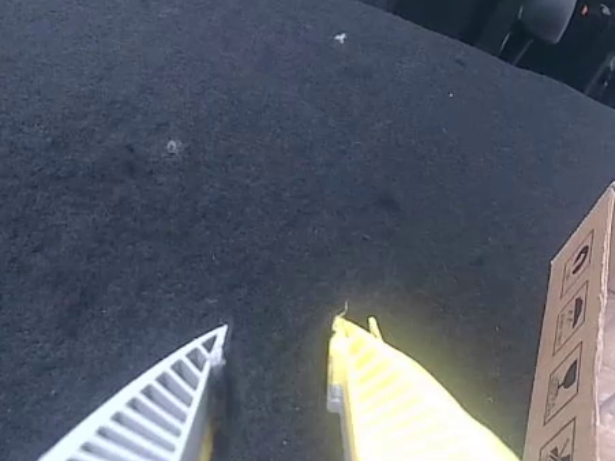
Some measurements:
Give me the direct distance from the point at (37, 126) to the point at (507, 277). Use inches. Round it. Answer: 9 inches
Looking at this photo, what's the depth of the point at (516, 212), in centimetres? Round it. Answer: 33 centimetres
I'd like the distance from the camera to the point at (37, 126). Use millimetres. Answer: 293 millimetres
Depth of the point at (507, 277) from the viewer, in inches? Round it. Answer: 12 inches
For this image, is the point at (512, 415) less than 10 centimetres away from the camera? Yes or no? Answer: no
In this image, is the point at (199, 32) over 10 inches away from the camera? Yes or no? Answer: yes
